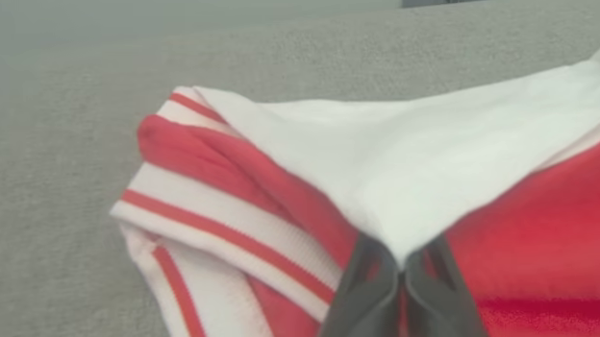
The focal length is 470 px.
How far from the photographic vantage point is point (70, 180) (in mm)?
173

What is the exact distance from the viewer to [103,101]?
0.202 m

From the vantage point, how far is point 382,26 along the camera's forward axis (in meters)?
0.231

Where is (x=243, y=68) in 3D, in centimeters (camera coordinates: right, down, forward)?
(-2.2, -4.2, 21.1)

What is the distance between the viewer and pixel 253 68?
8.27 inches

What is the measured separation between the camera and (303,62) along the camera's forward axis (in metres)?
0.210

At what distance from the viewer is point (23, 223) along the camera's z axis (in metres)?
0.166

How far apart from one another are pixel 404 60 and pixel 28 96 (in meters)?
0.150

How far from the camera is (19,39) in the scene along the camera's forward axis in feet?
1.882

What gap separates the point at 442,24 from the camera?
228 mm

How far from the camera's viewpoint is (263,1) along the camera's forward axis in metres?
0.556

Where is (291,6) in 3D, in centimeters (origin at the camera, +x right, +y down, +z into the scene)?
(-0.7, -18.6, 56.2)

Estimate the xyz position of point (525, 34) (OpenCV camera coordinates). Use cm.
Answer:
(10.7, -6.5, 21.2)
